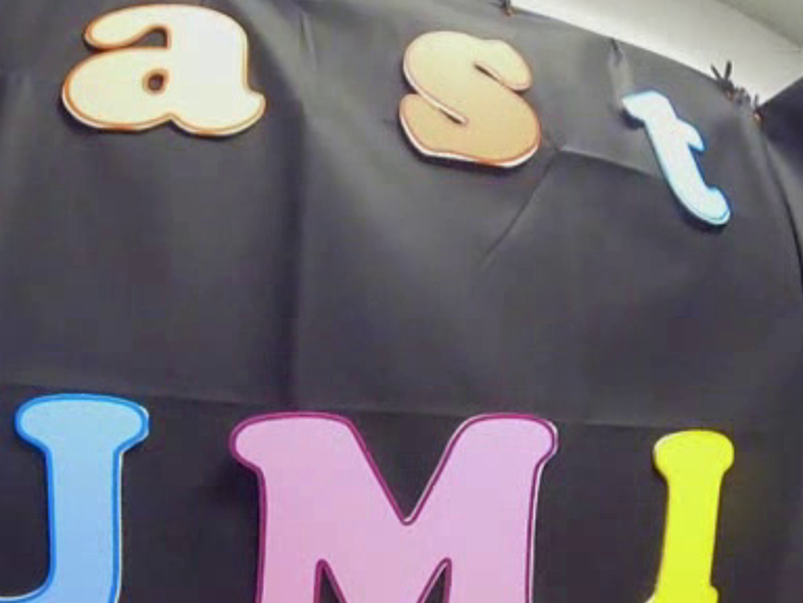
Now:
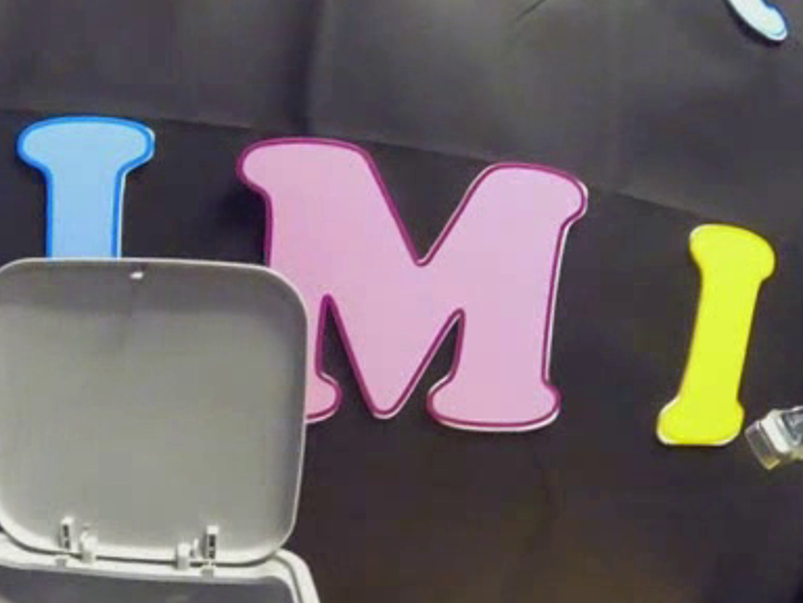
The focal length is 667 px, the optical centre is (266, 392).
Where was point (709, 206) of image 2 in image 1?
[669, 415]
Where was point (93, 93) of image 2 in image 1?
[87, 366]
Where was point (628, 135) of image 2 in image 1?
[591, 361]
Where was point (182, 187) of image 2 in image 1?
[177, 461]
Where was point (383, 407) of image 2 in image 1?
out of view
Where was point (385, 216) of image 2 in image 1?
[372, 482]
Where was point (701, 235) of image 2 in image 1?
[665, 446]
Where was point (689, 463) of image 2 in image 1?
out of view
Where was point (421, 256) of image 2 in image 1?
[407, 515]
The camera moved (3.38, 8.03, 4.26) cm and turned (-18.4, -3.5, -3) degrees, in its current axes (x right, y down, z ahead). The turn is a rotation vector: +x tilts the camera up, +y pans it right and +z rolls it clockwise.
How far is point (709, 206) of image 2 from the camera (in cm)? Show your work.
Same point in image 1: (669, 415)
Lens distortion: too large to triangulate
Estimated depth: about 63.9 cm
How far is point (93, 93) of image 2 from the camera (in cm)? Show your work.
Same point in image 1: (87, 366)
Lens distortion: too large to triangulate
Estimated depth: about 56.9 cm
